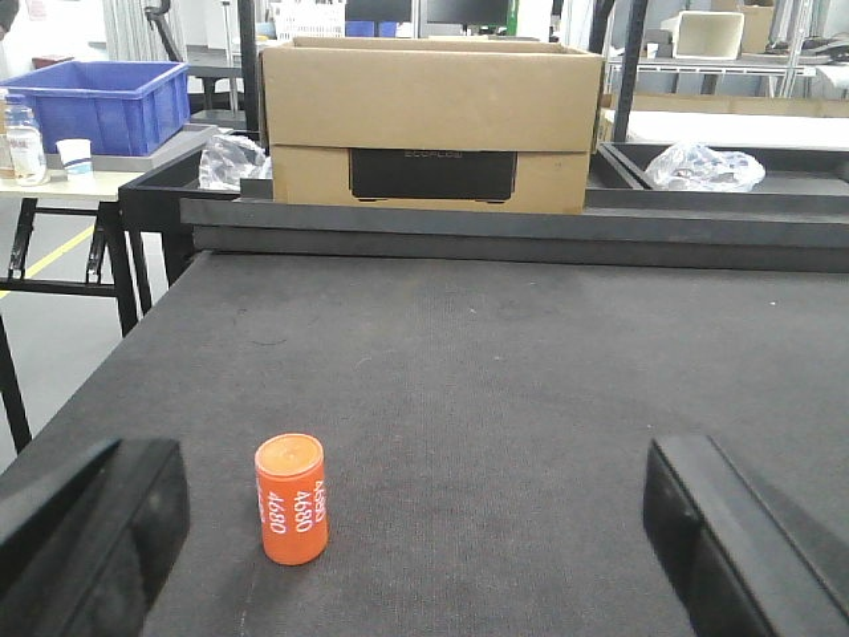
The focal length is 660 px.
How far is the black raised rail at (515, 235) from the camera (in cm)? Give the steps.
Real span: about 7.4 cm
Opposite edges: (514, 261), (516, 213)
Span in the image = sqrt((516 - 514)^2 + (261 - 213)^2) = 48 px
Distance = focal length * real span / span in the image = 660 * 7.4 / 48 = 101.8 cm
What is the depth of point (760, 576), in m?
0.076
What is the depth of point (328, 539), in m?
0.484
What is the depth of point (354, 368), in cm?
70.2
